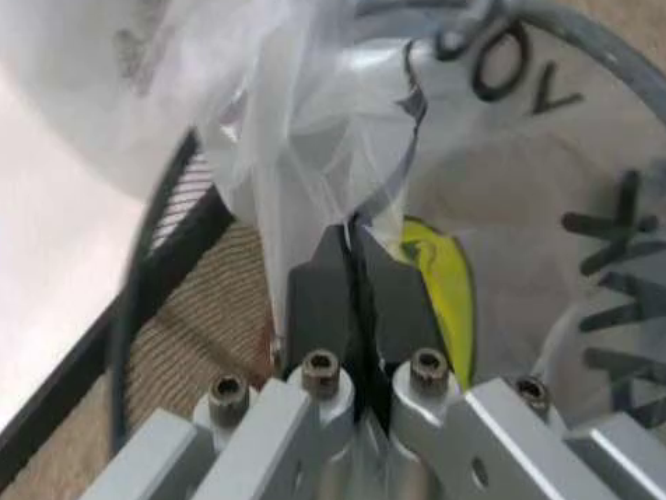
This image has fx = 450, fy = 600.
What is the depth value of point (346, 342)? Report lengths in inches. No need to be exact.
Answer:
Its depth is about 4 in.
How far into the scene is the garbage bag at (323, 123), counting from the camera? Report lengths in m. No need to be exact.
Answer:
0.16 m.
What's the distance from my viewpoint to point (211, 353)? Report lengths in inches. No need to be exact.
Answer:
Estimated at 19 in.
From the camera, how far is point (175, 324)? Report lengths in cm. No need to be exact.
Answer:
Around 49 cm.
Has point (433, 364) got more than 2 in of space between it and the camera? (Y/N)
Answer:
Y
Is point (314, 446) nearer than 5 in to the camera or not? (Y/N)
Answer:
Y
